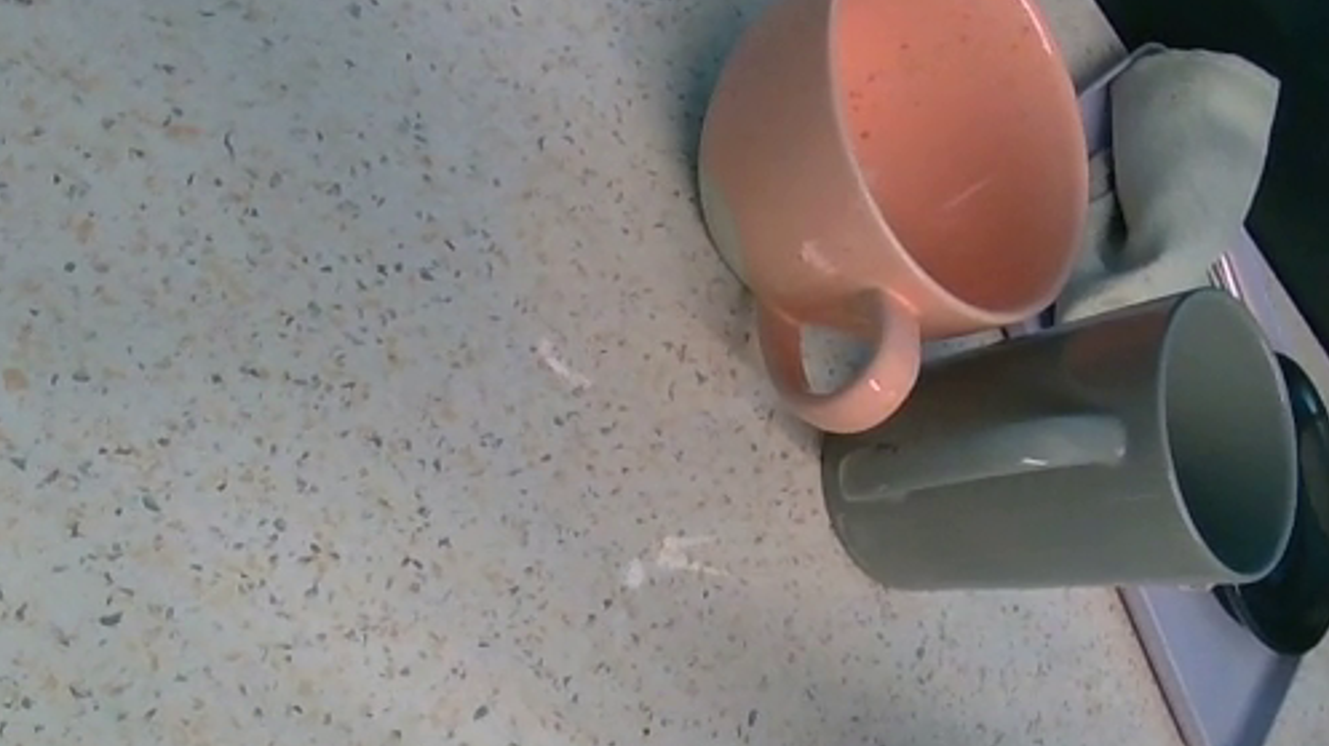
[INFO] estimated depth of the grey mug at (1116, 450): 10.3 inches.
[INFO] the pink cup at (891, 159) depth: 13.4 inches.
[INFO] object width the grey mug at (1116, 450): 2.9 inches.
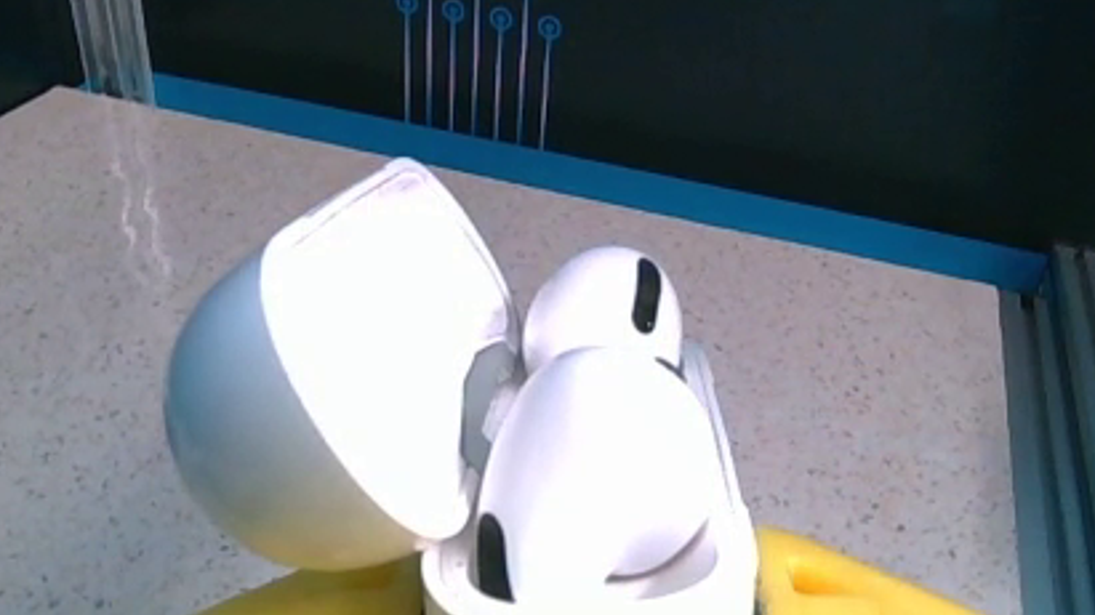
[INFO] estimated depth of the lid at (329, 376): 2.3 inches.
[INFO] object width the lid at (329, 376): 0.8 inches.
